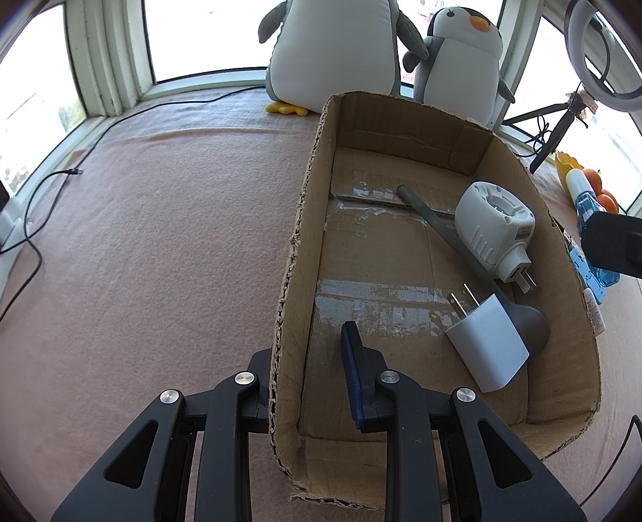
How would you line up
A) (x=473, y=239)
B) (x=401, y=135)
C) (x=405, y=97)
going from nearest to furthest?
(x=473, y=239) < (x=401, y=135) < (x=405, y=97)

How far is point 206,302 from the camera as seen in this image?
13.9 cm

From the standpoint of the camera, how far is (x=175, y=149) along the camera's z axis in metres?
0.23

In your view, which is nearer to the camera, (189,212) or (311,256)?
(311,256)

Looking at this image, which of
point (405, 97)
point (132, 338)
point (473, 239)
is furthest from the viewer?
point (405, 97)

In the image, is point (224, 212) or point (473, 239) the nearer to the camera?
point (473, 239)

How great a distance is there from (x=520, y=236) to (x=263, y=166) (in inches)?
8.42

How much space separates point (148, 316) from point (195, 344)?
4.0 cm

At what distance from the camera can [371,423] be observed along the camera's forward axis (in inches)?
2.56

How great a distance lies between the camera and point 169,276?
14.6 centimetres

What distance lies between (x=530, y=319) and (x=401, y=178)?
16.1 centimetres

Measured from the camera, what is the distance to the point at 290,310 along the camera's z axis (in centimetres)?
8.6

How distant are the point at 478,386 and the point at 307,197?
0.455ft

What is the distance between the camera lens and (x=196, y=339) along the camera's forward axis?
126 millimetres

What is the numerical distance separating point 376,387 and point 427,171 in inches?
8.53

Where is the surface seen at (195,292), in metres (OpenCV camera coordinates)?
(-0.078, 0.019, 0.142)

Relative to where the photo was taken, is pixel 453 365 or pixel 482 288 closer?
pixel 453 365

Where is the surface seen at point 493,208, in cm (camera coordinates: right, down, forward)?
(11.0, -3.4, 13.1)

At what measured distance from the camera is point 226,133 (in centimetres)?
24.7

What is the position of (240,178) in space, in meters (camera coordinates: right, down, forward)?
(-0.069, -0.072, 0.202)

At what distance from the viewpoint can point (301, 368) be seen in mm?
109

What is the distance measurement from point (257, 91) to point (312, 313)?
38.1 centimetres

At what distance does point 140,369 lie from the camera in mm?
110
